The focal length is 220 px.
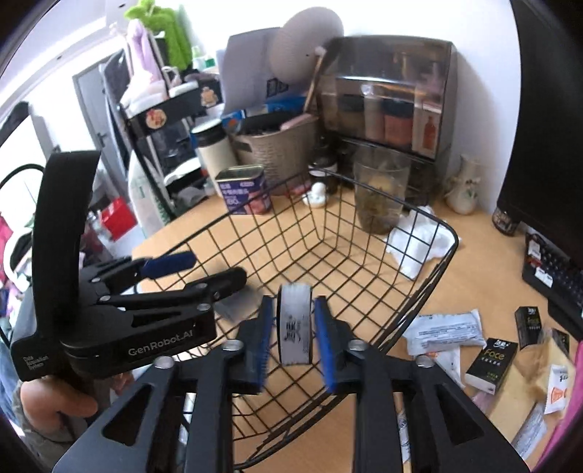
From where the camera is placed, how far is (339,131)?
1.266ft

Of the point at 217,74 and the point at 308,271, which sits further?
the point at 217,74

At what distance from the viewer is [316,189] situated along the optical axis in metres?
0.413

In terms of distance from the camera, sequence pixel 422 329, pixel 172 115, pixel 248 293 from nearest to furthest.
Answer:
pixel 422 329, pixel 248 293, pixel 172 115

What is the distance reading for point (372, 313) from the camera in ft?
0.849

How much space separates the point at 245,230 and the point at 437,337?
0.353 m

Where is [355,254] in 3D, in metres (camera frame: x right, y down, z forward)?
(0.099, 0.015, 0.331)

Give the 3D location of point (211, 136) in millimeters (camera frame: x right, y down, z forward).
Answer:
(-158, -217, 392)

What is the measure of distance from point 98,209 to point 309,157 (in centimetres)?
281.7

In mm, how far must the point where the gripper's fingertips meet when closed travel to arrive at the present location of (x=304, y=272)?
197

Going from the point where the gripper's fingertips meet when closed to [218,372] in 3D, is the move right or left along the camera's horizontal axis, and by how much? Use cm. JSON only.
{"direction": "left", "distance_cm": 2.5}

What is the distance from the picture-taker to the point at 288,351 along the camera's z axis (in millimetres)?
105

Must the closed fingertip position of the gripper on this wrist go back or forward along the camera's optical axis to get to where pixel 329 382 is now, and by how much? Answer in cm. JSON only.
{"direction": "back", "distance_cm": 6.4}

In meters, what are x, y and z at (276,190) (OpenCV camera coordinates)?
(-0.030, -0.115, 0.464)

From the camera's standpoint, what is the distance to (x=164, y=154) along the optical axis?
0.881 meters

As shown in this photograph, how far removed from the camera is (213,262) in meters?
0.367

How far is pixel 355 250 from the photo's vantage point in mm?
336

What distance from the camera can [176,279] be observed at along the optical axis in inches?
13.99

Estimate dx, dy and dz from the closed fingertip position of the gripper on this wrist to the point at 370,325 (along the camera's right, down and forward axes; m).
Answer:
(0.096, 0.061, 0.119)

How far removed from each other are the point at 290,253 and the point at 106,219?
2.432 metres

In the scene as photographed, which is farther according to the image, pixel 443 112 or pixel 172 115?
pixel 172 115

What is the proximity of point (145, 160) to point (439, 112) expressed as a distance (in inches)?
22.30

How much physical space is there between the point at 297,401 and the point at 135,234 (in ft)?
7.793

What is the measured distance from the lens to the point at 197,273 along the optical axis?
355 mm

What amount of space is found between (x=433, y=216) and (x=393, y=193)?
3.88 inches

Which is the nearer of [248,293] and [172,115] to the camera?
[248,293]

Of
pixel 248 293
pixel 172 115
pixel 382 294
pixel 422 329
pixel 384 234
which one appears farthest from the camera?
pixel 172 115
